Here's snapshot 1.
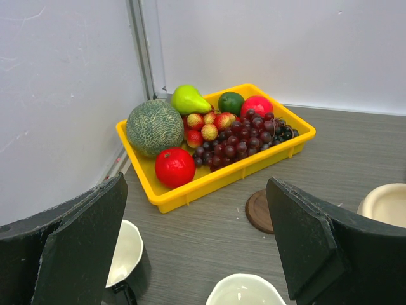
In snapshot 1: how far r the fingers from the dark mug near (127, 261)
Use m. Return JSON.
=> {"result_m": 0.235}
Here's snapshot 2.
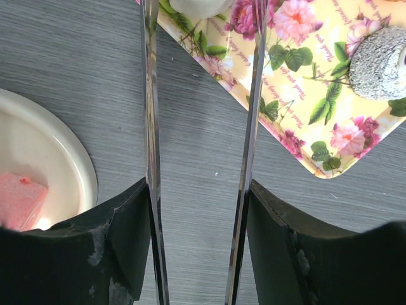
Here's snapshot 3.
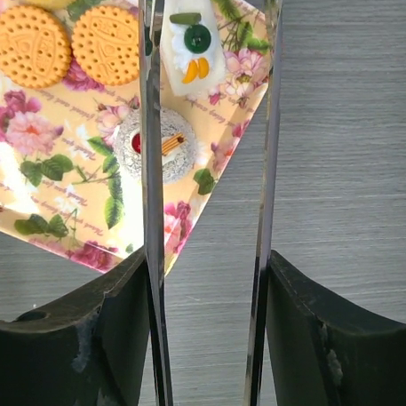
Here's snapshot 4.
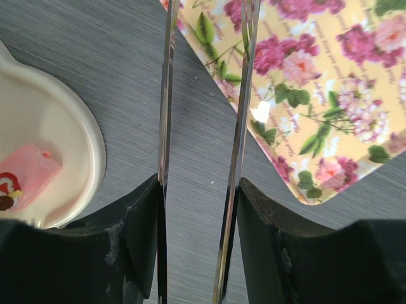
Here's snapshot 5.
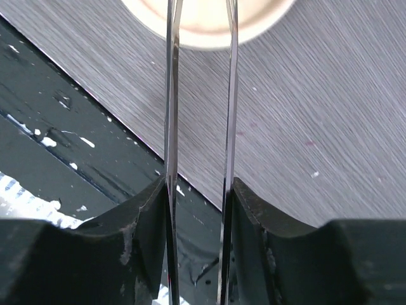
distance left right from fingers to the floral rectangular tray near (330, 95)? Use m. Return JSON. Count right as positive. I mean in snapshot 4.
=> {"right_m": 0.125}
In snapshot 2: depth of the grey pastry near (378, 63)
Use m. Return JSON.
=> {"result_m": 0.183}
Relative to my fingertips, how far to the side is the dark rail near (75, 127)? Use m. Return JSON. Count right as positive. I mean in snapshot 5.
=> {"right_m": -0.112}
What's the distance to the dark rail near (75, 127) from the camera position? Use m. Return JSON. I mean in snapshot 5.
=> {"result_m": 0.219}
